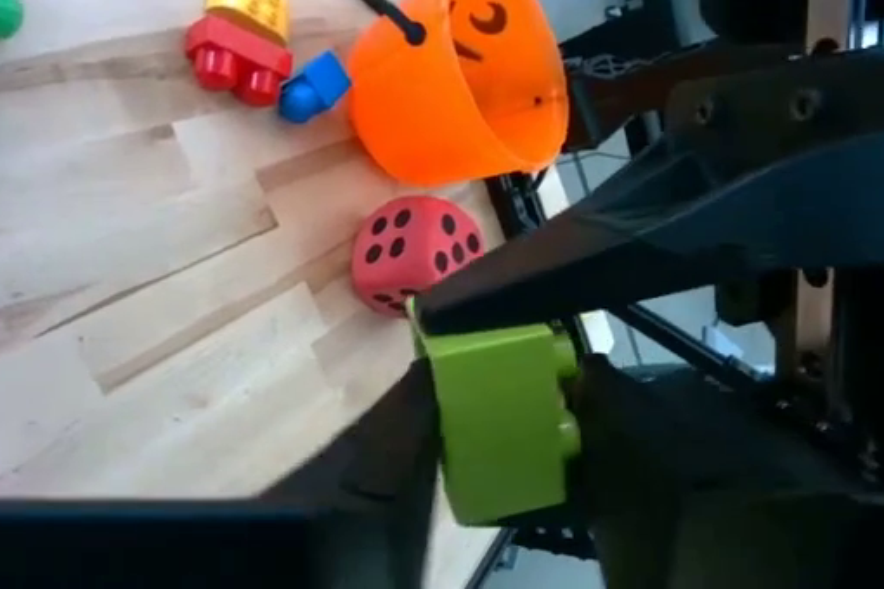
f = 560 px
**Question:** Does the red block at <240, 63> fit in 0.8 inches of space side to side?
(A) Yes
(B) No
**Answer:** B

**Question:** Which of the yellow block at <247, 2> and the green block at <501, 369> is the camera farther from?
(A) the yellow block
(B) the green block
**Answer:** A

